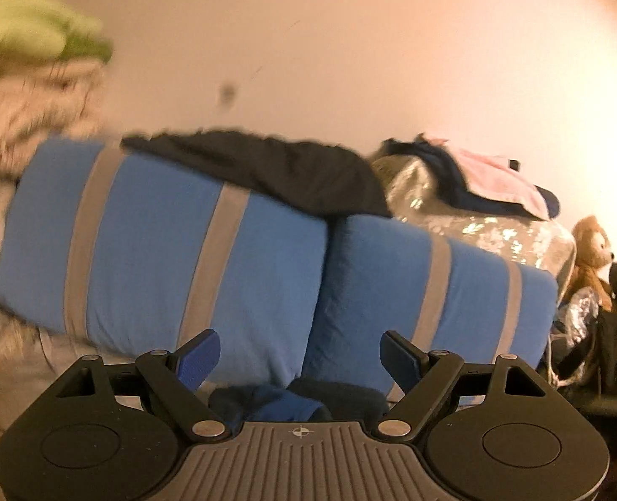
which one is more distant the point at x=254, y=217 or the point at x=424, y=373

the point at x=254, y=217

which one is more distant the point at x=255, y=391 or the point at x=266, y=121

the point at x=266, y=121

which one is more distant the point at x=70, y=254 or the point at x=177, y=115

the point at x=177, y=115

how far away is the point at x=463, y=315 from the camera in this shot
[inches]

approx. 19.9 in

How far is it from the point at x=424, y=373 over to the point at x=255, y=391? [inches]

approx. 12.4 in

